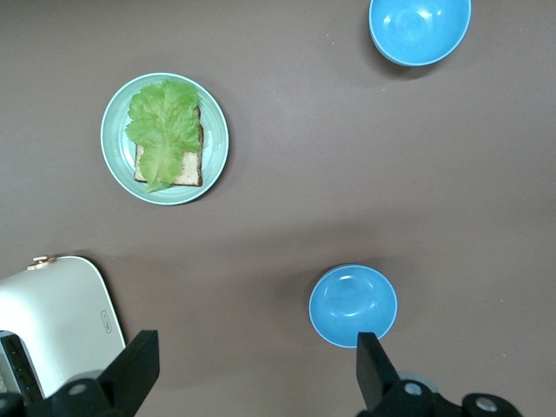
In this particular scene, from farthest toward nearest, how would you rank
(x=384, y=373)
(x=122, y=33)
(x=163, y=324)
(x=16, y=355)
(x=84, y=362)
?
(x=163, y=324) > (x=122, y=33) > (x=84, y=362) > (x=16, y=355) > (x=384, y=373)

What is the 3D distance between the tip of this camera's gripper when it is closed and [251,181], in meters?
0.397

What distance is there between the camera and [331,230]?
0.552 metres

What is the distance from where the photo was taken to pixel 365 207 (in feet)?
1.782

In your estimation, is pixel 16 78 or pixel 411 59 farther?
pixel 16 78

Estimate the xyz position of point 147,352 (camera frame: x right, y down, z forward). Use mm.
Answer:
(-55, 57, 137)

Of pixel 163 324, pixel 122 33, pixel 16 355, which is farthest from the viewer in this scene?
pixel 163 324

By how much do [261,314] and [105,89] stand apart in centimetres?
44.7

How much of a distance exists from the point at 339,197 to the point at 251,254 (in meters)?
0.172

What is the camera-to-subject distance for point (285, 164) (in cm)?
53.7

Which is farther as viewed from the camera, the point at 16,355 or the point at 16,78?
the point at 16,78

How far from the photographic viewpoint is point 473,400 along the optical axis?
0.097 m

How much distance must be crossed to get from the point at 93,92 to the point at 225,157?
236 millimetres

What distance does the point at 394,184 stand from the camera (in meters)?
0.536

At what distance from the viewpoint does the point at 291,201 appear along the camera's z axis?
0.546 metres

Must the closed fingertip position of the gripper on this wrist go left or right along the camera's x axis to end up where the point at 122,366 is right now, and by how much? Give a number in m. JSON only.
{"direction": "left", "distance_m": 0.046}

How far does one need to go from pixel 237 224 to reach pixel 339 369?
0.313 m

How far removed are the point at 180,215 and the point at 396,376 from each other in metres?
0.490

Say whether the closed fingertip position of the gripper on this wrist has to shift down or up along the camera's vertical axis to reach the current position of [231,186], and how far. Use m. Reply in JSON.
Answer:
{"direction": "up", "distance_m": 0.104}

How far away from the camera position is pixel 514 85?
50.5 centimetres

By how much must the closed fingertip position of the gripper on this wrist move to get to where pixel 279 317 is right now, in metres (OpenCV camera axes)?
(0.008, 0.119, 0.415)

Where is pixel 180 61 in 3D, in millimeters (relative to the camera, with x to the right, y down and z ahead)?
(-155, -234, 518)

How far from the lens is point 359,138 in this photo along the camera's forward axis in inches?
20.72

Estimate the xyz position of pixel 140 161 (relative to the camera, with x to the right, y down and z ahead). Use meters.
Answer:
(-0.213, -0.078, 0.509)

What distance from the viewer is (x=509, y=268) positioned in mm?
550

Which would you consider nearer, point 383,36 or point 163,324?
point 383,36

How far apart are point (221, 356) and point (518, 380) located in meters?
0.521
